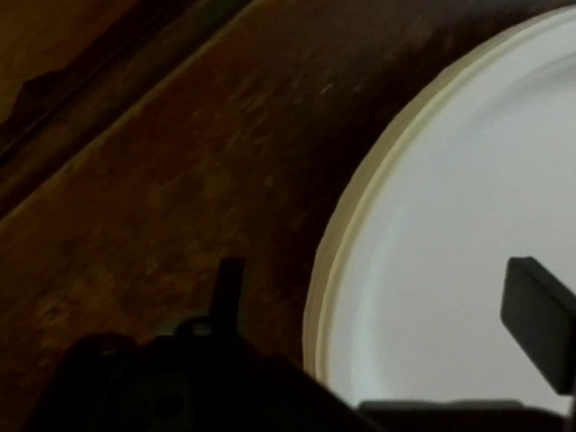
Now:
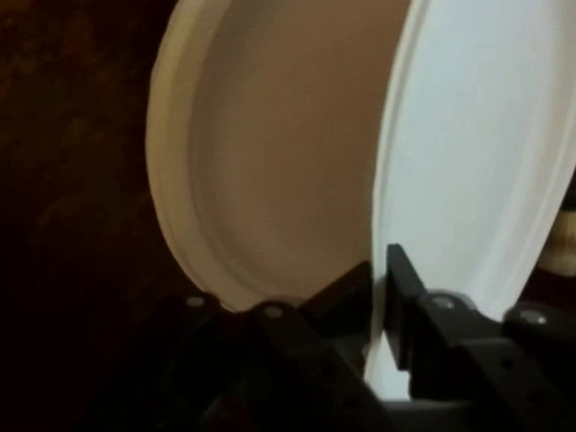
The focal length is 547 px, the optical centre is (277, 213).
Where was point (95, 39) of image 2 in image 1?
[272, 281]
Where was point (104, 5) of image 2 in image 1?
[283, 253]
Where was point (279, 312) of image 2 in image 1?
on the gripper
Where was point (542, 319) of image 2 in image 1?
on the gripper
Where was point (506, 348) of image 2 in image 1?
on the gripper
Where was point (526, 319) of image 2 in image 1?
on the gripper
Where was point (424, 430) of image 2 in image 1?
on the gripper
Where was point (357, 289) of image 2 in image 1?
on the gripper
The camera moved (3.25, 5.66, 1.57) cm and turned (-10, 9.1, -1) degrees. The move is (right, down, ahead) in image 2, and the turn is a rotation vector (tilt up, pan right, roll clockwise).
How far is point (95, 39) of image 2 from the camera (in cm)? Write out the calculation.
Match in image 1: (272, 281)
Lens distortion: small
Without the rotation = (272, 281) rotated by (10, -9.1, 1) degrees = (184, 184)
Parallax in y = 184 − 39 = 145 px
Pixels from centre = 184 − 213 = -29 px
Depth = (focal length × move down − pixels from centre × move ahead) ÷ parallax = (547 × 5.66 − (-29) × 1.57) ÷ 145 = (3096.02 − (-45.53)) ÷ 145 = 3141.55 ÷ 145 = 21.7 cm
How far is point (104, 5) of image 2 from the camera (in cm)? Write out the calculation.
Match in image 1: (283, 253)
Lens distortion: small
Without the rotation = (283, 253) rotated by (10, -9.1, 1) degrees = (195, 156)
Parallax in y = 156 − 5 = 151 px
Pixels from centre = 156 − 213 = -57 px
Depth = (focal length × move down − pixels from centre × move ahead) ÷ parallax = (547 × 5.66 − (-57) × 1.57) ÷ 151 = (3096.02 − (-89.49)) ÷ 151 = 3185.51 ÷ 151 = 21.1 cm
